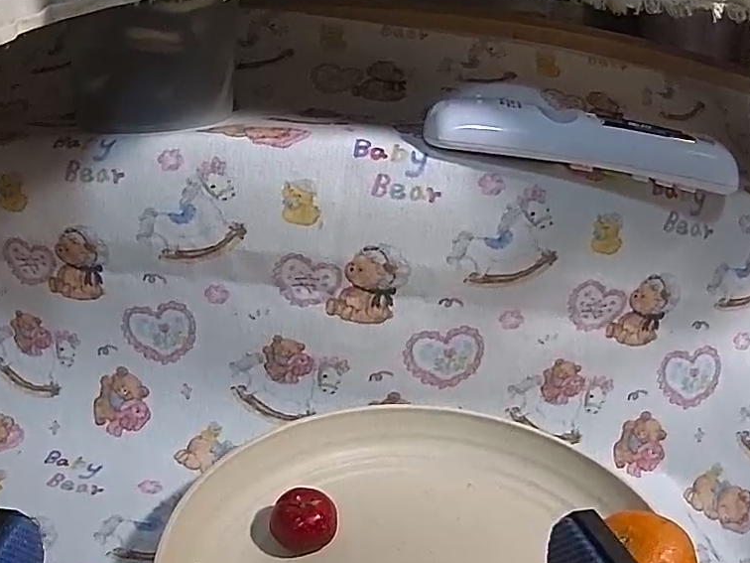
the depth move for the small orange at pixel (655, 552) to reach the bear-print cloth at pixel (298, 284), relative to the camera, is farther
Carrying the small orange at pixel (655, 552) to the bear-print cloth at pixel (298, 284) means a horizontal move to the left in the frame.
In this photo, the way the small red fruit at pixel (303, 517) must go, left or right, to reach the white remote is right.
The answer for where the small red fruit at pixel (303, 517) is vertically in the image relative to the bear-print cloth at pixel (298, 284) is down.
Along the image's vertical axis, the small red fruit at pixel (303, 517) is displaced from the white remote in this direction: down.
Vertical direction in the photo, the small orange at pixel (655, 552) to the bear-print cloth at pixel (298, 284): up.
